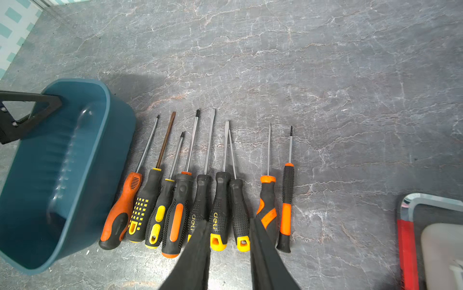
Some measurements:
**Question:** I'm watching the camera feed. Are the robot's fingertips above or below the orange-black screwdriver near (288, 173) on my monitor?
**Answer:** In the picture, the robot's fingertips are below the orange-black screwdriver near (288, 173).

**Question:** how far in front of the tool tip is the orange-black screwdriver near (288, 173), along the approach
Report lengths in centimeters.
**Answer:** That'd be 10.4 cm.

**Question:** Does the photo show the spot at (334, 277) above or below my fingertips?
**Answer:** The spot at (334, 277) appears below the fingertips in the photo.

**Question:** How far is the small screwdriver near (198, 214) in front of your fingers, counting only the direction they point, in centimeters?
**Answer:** Roughly 8.1 cm.

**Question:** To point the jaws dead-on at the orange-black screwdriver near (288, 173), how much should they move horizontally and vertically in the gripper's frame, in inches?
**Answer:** You'd move 3.0 in right and 1.5 in down.

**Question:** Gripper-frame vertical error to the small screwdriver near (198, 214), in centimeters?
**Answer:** It's 8.2 cm down in the gripper's frame.

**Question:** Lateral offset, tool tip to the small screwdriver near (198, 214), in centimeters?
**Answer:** Probably 3.9 cm left.

